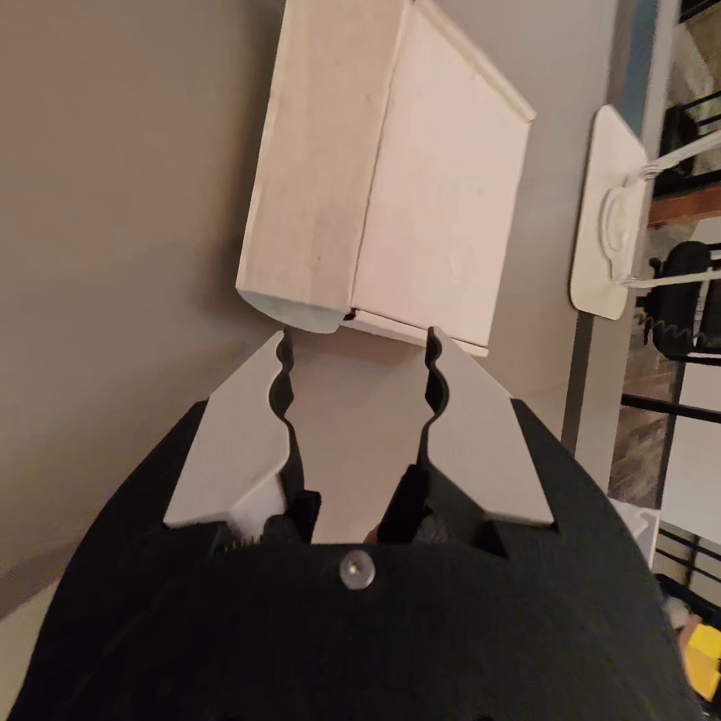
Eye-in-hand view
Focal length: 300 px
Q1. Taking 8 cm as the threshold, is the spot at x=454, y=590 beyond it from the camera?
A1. no

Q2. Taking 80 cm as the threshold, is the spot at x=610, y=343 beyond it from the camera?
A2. no

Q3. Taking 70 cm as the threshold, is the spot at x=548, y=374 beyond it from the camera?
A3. no

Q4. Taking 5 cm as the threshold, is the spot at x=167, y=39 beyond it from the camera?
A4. yes

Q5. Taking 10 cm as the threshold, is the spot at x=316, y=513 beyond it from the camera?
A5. yes

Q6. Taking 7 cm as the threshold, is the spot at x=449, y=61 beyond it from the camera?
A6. yes

